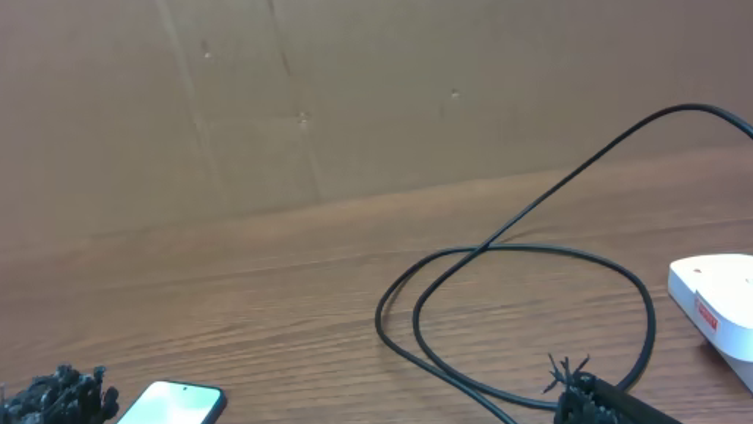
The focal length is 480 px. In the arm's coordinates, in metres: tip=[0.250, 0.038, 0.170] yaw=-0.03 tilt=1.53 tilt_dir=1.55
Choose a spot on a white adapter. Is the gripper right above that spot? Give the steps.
White adapter: pixel (739, 298)
Spot straight below the gripper: below the picture
Offset right in the picture: about 0.201 m
Offset up in the picture: about 0.149 m
Picture right, in the arm's axes = (cos(yaw), sin(yaw)) = (cos(-0.03), sin(-0.03)) = (1.000, -0.030)
Picture up, in the arm's axes = (-sin(yaw), cos(yaw)) = (0.030, 1.000)
Move = offset right * picture right + offset up * picture up = 0.201 * (1.000, -0.030) + 0.149 * (0.030, 1.000) = (0.205, 0.143) m
New position = tip + move = (0.250, 0.038) + (0.205, 0.143) = (0.455, 0.181) m
Distance to move = sqrt(0.205^2 + 0.143^2) = 0.250 m
Lined up (within 0.02 m)? 0.250 >= 0.02, so no
